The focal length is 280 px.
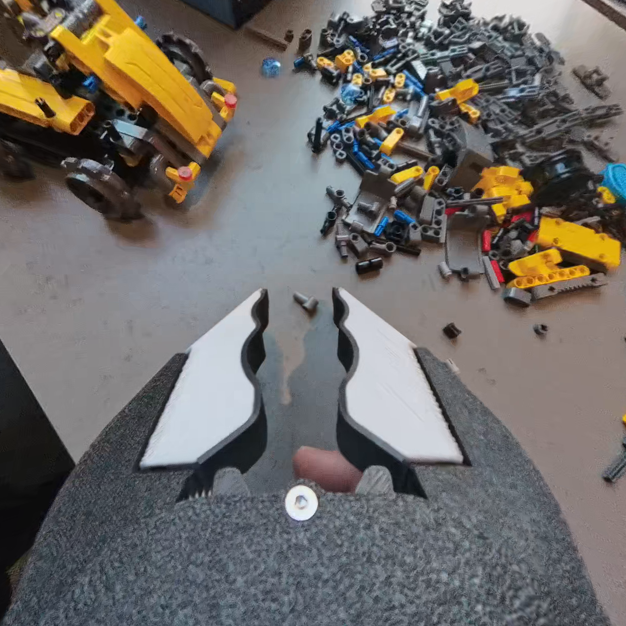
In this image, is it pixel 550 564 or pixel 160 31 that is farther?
pixel 160 31

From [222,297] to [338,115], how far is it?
168mm

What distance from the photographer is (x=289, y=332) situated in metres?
0.174

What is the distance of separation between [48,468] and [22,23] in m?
0.327

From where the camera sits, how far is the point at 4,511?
0.227m

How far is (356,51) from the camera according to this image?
9.62 inches

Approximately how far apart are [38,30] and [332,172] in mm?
171

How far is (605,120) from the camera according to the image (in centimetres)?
25.6

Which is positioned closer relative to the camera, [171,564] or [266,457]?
[171,564]

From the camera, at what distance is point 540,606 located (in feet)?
0.133

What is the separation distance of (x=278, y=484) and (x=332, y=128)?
0.799ft

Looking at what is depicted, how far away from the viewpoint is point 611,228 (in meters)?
0.217

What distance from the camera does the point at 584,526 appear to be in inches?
6.18

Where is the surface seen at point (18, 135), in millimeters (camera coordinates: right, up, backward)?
(-184, 110, -173)

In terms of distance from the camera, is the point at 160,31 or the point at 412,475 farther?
the point at 160,31

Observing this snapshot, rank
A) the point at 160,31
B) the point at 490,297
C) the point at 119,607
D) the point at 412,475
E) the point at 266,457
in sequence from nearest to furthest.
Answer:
the point at 119,607 → the point at 412,475 → the point at 266,457 → the point at 490,297 → the point at 160,31

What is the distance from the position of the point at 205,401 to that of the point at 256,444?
0.018m

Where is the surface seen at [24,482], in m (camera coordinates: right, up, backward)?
(-0.255, -0.149, -0.236)

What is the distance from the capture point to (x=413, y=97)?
0.792ft

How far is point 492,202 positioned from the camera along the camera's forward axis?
0.209 meters

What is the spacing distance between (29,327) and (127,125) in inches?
5.06

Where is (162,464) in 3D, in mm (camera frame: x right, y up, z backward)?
(-33, -33, -59)

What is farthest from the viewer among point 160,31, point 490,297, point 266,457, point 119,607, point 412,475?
point 160,31
